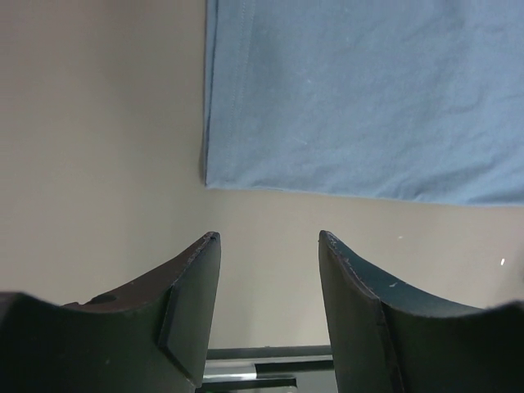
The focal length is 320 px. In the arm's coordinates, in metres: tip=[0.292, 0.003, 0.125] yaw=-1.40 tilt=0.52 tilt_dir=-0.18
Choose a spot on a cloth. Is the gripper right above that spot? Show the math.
Cloth: pixel (391, 100)
Where the gripper would land: (242, 170)
Error right in the image: about 0.116 m
Error up in the image: about 0.050 m
Image right, in the arm's axes = (cos(yaw), sin(yaw)) = (cos(-1.40), sin(-1.40)) = (0.170, -0.985)
Image up, in the arm's axes = (-sin(yaw), cos(yaw)) = (0.985, 0.170)
Move = error right * image right + error up * image up = 0.116 * (0.170, -0.985) + 0.050 * (0.985, 0.170) = (0.069, -0.106) m
Target = tip + move = (0.292, 0.003) + (0.069, -0.106) = (0.361, -0.103) m
Distance to move = sqrt(0.069^2 + (-0.106)^2) = 0.126 m
Lined up (within 0.02 m)? 0.126 >= 0.02, so no
